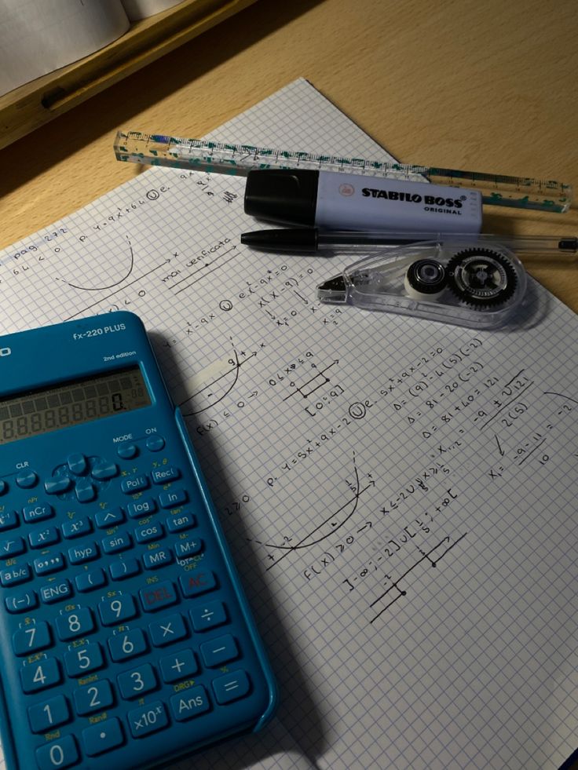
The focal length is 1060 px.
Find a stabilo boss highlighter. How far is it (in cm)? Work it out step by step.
Pixel: (360, 202)
Edge pixels: (246, 192), (480, 211)
Span in the image = √((480 - 246)² + (211 - 192)²) = 235 px
Physical span ≈ 8.6 cm
Depth = focal length · physical span / span in the image = 1060 · 8.6 / 235 = 38.8 cm
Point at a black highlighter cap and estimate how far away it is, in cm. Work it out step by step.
Pixel: (282, 195)
Edge pixels: (245, 191), (316, 199)
Span in the image = √((316 - 245)² + (199 - 191)²) = 71 px
Physical span ≈ 2.7 cm
Depth = focal length · physical span / span in the image = 1060 · 2.7 / 71 = 40.3 cm
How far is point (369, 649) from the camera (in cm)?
33.5
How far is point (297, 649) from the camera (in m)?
0.335
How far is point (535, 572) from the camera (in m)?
0.345
